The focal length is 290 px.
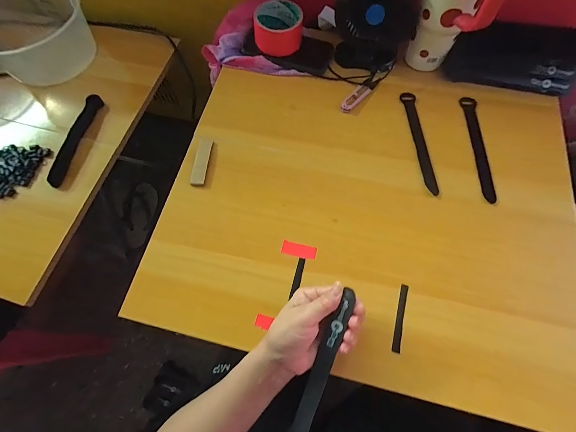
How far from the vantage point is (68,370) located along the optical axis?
863mm

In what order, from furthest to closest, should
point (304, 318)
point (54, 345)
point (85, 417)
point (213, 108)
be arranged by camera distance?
1. point (85, 417)
2. point (54, 345)
3. point (213, 108)
4. point (304, 318)

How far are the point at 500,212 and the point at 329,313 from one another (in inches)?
11.95

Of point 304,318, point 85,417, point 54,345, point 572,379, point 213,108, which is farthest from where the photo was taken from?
point 85,417

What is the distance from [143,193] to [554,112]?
1.159 metres

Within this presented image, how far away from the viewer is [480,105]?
498mm

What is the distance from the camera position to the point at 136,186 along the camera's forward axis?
3.449 feet

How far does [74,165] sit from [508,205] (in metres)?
0.748

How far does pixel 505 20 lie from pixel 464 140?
0.216 m

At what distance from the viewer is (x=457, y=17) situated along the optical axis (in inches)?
16.71

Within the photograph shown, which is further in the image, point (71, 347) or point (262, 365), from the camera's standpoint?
point (71, 347)

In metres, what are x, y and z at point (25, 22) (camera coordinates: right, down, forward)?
(-0.708, -0.523, 0.756)

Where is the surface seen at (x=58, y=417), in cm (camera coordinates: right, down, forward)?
(-63.2, 55.4, 81.1)

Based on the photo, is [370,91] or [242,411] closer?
[242,411]

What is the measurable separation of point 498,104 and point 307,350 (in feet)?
1.677

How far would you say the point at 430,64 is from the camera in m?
0.512

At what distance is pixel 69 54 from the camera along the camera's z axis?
1.891 feet

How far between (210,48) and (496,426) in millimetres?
1043

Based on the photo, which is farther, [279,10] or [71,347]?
[71,347]

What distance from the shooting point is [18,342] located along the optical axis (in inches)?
25.16

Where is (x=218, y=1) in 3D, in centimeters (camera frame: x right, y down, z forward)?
(-27.6, -84.9, 111.5)

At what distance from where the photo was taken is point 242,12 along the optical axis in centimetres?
56.0

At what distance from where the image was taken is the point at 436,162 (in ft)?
1.502
